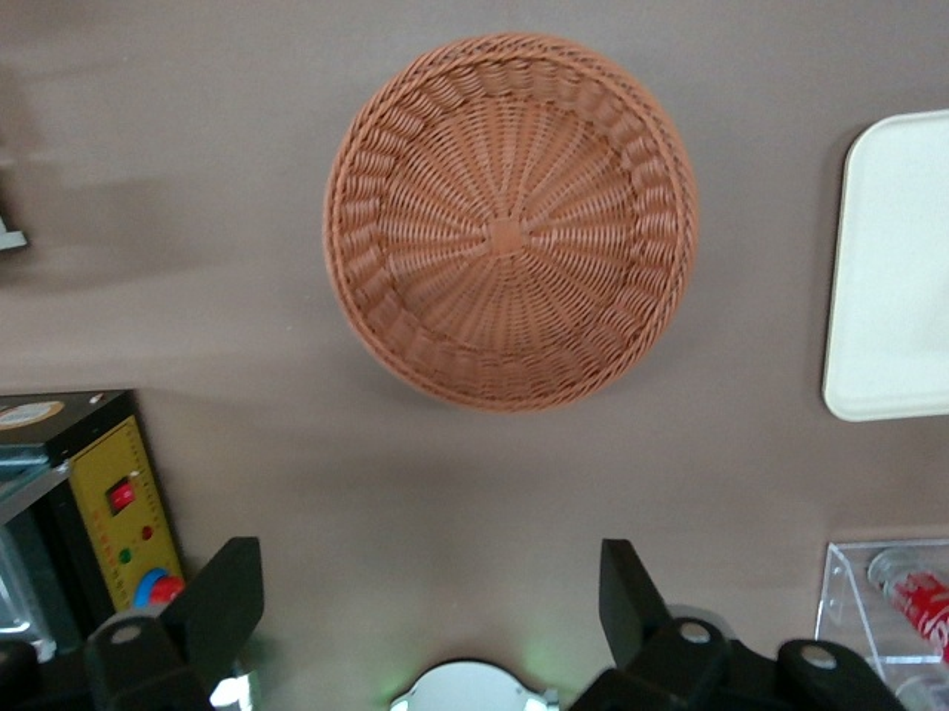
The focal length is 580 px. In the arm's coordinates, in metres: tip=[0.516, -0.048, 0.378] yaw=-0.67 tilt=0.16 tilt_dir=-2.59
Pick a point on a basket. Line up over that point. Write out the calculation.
Basket: at (512, 224)
Spot straight below the gripper: (485, 293)
Error right in the image ~ 0.024 m
Error up in the image ~ 0.061 m
Image right, in the arm's axes = (cos(yaw), sin(yaw)) = (cos(-0.67), sin(-0.67)) = (0.784, -0.621)
Image up, in the arm's axes = (-sin(yaw), cos(yaw)) = (0.621, 0.784)
Move = error right * image right + error up * image up = 0.024 * (0.784, -0.621) + 0.061 * (0.621, 0.784) = (0.057, 0.033) m
Goal = tip + move = (0.516, -0.048) + (0.057, 0.033) = (0.573, -0.015) m
Length of the move = sqrt(0.057**2 + 0.033**2) = 0.066 m
Lined up before the move (within 0.02 m)? 0.066 >= 0.02, so no
